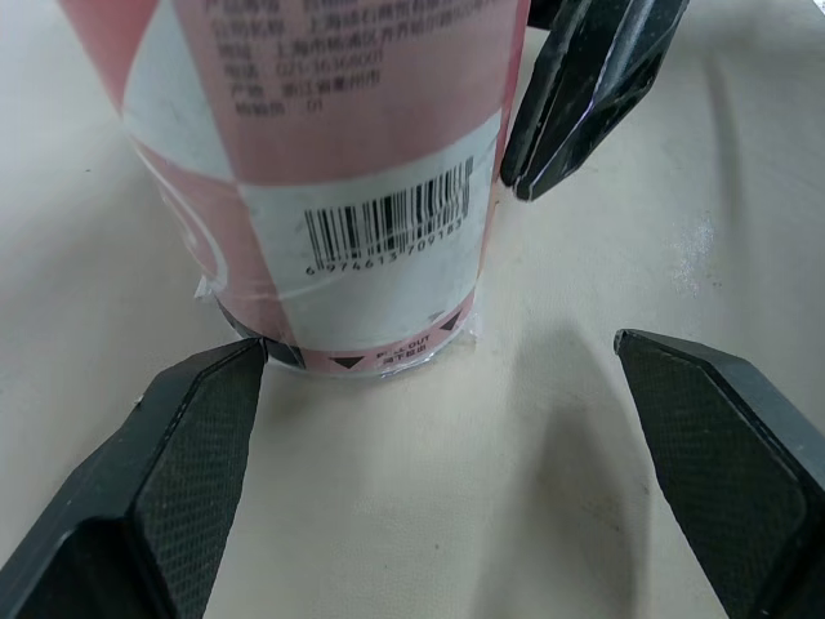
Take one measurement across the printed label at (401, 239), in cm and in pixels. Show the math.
Physical size ≈ 3.5 cm
Edges: (272, 276), (484, 216)
Size in pixels = √((484 − 272)² + (276 − 216)²) = 220 px
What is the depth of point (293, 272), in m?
0.07
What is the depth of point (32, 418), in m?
0.10
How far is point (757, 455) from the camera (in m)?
0.06
